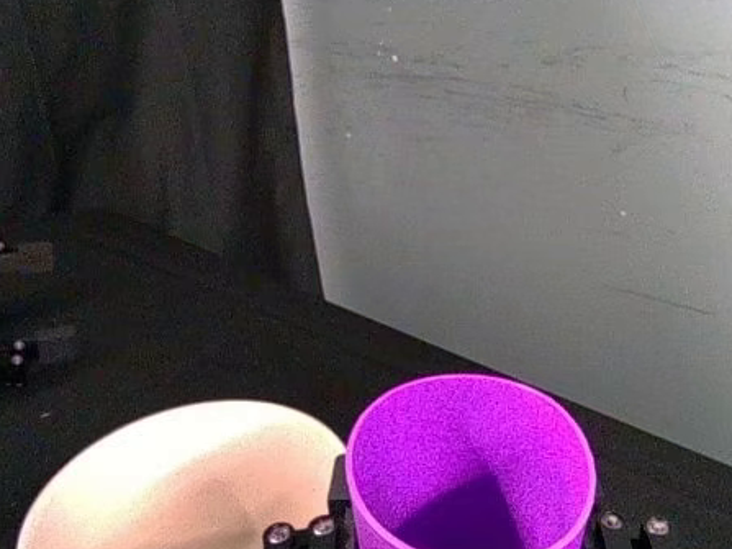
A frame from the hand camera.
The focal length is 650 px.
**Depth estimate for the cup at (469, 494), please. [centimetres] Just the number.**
16.5

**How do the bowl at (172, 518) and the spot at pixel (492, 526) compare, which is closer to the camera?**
spot at pixel (492, 526)

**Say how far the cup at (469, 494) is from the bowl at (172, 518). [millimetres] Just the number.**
220

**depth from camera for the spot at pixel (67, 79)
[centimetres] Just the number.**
82.4

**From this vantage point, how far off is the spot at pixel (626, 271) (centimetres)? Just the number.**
70.4

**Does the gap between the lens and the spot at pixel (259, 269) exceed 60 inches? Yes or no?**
No.

